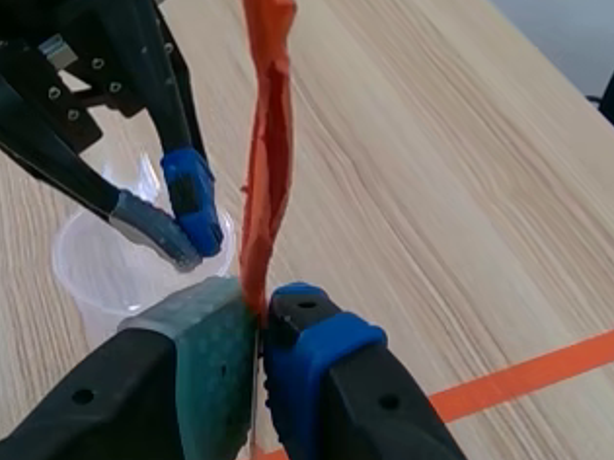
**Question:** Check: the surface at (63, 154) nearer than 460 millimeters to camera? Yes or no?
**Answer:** yes

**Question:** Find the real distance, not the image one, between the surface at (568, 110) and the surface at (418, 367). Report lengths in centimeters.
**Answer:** about 29 centimeters

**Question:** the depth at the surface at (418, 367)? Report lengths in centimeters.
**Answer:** about 45 centimeters

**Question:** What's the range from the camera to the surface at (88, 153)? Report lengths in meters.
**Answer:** about 0.58 meters

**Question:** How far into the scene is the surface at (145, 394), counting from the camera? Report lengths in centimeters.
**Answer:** about 9 centimeters

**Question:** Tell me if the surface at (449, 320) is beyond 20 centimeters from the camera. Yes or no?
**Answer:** yes

